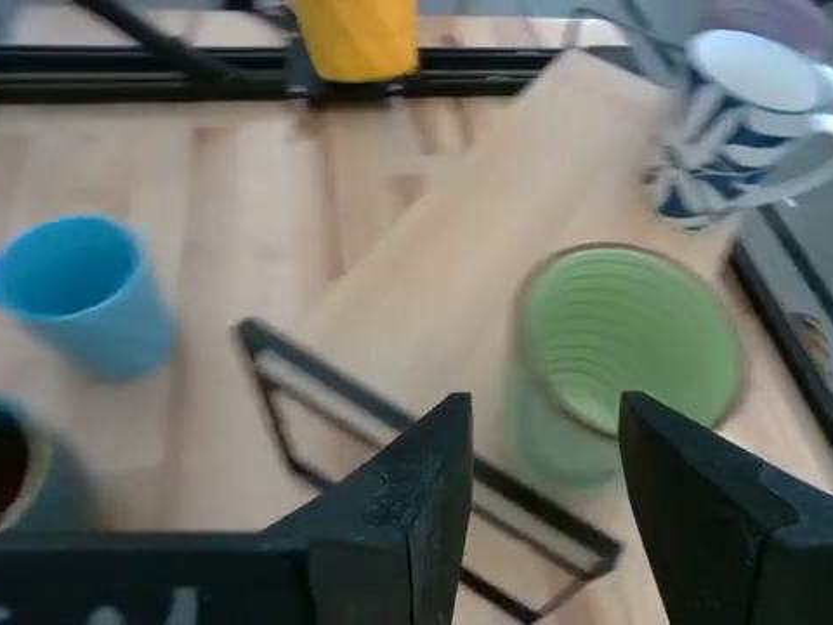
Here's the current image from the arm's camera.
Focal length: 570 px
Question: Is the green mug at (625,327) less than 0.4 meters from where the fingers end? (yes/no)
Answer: Yes

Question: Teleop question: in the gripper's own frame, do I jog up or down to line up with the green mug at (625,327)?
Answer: Down

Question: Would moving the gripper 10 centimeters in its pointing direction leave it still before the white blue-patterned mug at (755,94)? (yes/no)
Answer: Yes

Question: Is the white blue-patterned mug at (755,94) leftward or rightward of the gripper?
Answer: Right

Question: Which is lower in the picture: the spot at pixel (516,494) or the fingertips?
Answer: The spot at pixel (516,494)

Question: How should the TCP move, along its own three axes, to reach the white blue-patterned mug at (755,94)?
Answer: Right 0.134 meters, up 0.061 meters, forward 0.242 meters

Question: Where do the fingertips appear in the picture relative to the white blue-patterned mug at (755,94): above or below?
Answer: Below

